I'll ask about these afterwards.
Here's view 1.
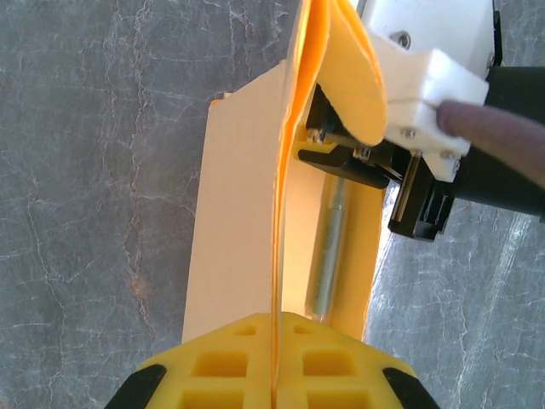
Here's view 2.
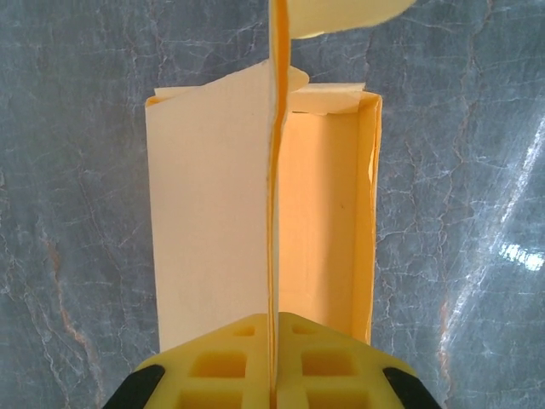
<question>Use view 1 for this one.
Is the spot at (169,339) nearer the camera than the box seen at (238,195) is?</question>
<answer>No.</answer>
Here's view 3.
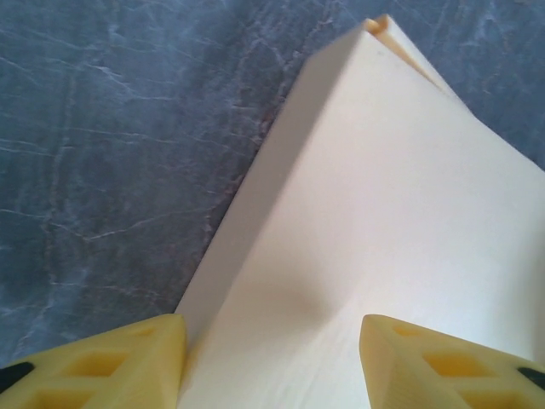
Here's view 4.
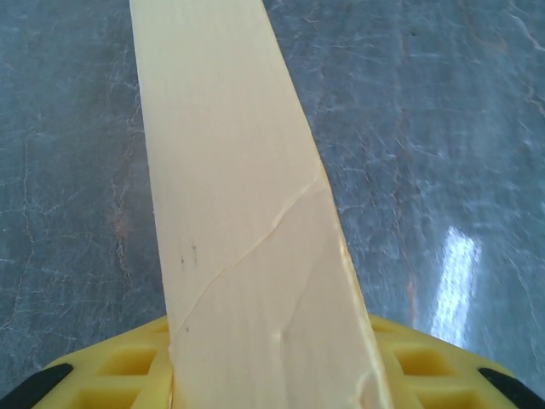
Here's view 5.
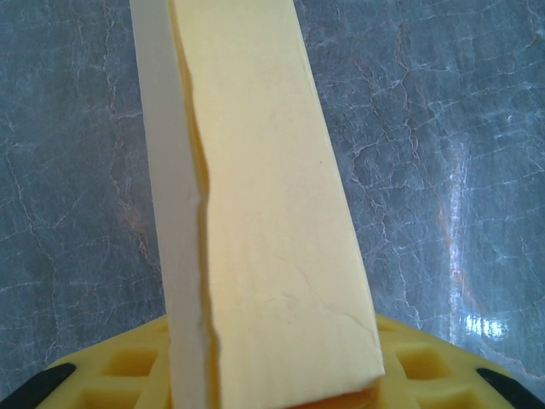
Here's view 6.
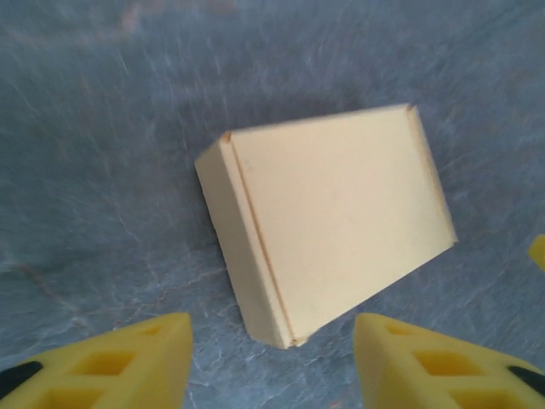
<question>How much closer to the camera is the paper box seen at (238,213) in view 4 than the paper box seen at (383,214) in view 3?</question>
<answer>3.7 cm.</answer>
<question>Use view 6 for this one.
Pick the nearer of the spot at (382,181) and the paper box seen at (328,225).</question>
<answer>The paper box seen at (328,225).</answer>
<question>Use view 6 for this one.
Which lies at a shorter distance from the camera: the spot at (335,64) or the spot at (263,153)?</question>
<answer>The spot at (263,153).</answer>
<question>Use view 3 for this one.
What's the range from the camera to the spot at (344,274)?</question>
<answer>10.0 cm.</answer>
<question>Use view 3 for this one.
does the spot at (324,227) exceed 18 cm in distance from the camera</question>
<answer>No.</answer>
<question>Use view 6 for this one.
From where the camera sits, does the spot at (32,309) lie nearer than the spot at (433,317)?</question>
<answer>Yes.</answer>
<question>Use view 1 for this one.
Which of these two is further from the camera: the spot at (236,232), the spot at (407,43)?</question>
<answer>The spot at (236,232).</answer>
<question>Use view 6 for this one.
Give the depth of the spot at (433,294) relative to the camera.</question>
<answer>27.6 cm.</answer>
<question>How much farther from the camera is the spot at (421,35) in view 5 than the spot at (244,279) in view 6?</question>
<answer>2.8 cm.</answer>
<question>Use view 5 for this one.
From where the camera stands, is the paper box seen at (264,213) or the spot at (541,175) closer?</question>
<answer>The paper box seen at (264,213).</answer>
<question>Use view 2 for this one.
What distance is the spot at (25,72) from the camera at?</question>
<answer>21.8 cm.</answer>
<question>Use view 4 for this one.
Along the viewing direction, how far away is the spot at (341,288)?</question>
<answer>6.1 cm.</answer>
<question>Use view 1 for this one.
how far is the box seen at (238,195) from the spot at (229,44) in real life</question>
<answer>13.4 cm.</answer>
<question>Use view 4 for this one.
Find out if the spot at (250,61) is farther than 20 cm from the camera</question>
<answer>No.</answer>
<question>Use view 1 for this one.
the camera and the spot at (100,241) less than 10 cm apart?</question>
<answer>No.</answer>
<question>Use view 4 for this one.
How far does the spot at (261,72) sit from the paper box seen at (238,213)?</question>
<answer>3.4 cm.</answer>
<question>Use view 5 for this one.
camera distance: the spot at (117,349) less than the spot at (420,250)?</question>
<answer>Yes.</answer>
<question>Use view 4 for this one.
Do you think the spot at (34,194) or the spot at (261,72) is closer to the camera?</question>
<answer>The spot at (261,72).</answer>
